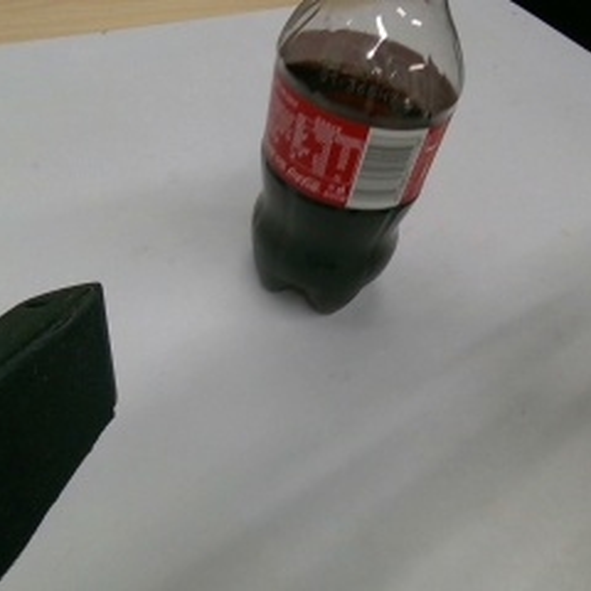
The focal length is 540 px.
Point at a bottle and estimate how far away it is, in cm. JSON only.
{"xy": [365, 92], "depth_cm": 15.7}
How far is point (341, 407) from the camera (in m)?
0.207
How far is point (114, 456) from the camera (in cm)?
17.7
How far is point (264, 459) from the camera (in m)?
0.188
